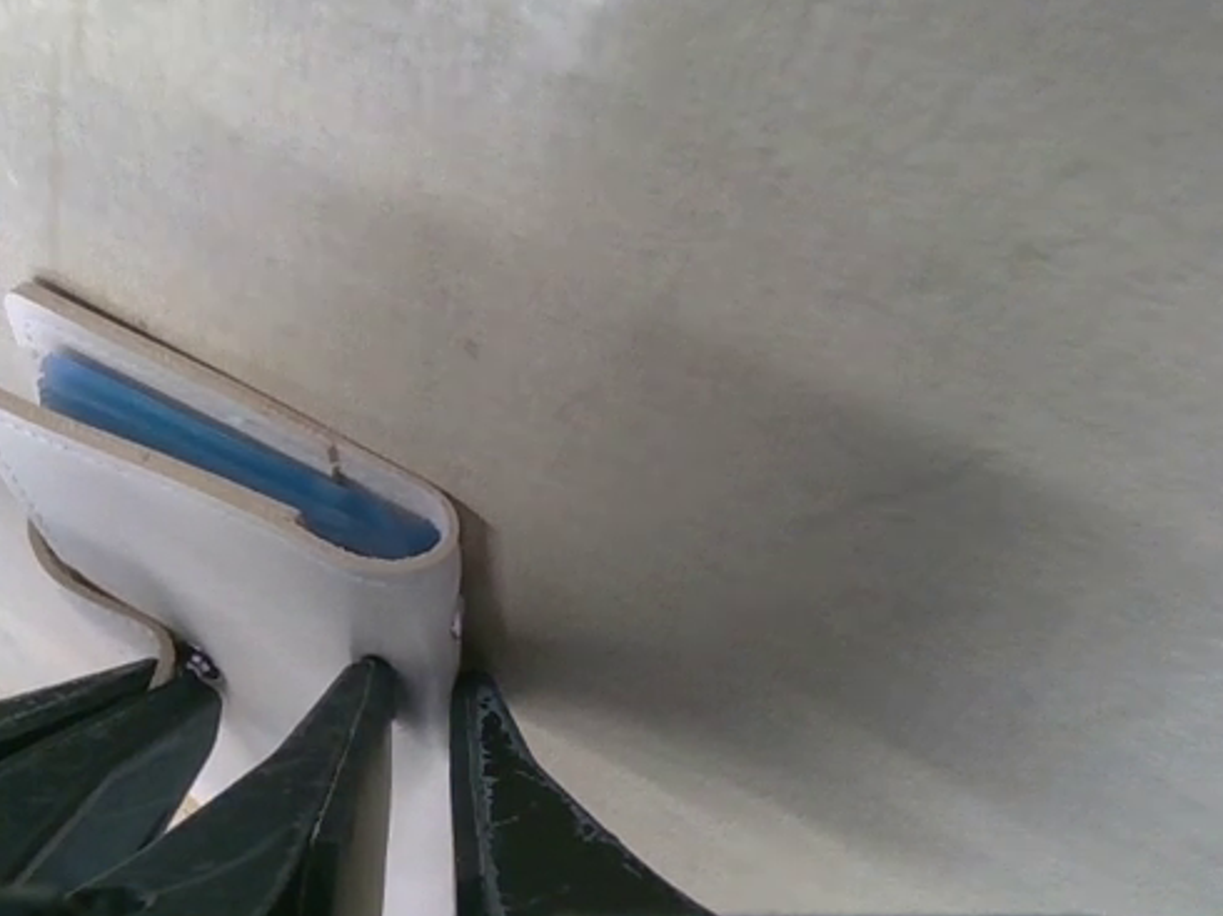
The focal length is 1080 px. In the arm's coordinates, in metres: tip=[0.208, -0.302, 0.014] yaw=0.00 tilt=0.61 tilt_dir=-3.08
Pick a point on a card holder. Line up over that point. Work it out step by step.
Card holder: pixel (190, 552)
Where the gripper would land: (453, 661)
Offset right in the image ≈ -0.033 m
Offset up in the image ≈ 0.015 m
Image right, in the arm's axes = (cos(yaw), sin(yaw)) = (cos(0.00), sin(0.00)) = (1.000, 0.000)
Image up, in the arm's axes = (-sin(yaw), cos(yaw)) = (0.000, 1.000)
Move = offset right * image right + offset up * image up = -0.033 * (1.000, 0.000) + 0.015 * (0.000, 1.000) = (-0.033, 0.015) m
Goal = tip + move = (0.208, -0.302) + (-0.033, 0.015) = (0.175, -0.287) m
Distance to move = sqrt((-0.033)^2 + 0.015^2) = 0.036 m
Lined up already (within 0.02 m)? 0.036 >= 0.02, so no
